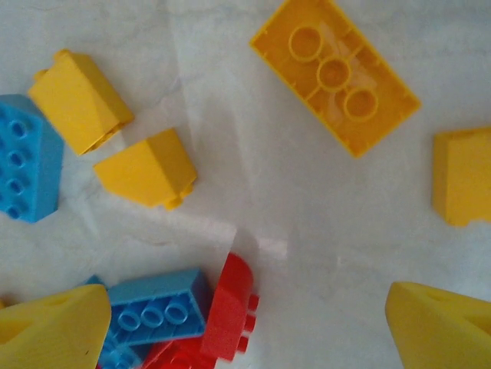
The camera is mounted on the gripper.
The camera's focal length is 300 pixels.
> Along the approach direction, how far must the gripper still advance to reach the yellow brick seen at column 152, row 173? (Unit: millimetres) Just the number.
52
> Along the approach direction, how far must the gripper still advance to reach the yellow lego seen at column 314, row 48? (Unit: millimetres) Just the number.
59
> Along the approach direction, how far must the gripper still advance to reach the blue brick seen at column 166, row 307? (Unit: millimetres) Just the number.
55
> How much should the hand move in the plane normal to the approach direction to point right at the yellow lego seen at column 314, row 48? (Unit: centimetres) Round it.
3 right, 7 up
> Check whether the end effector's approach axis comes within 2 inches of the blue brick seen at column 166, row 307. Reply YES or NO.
NO
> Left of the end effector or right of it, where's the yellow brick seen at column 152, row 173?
left
